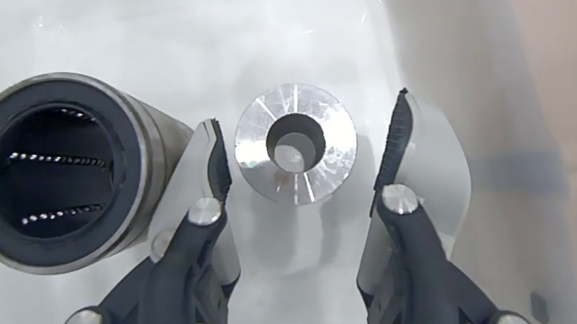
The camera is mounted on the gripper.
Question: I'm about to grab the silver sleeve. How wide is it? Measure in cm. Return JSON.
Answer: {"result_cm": 3.8}

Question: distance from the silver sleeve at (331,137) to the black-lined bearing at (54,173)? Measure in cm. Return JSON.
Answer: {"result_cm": 8.4}

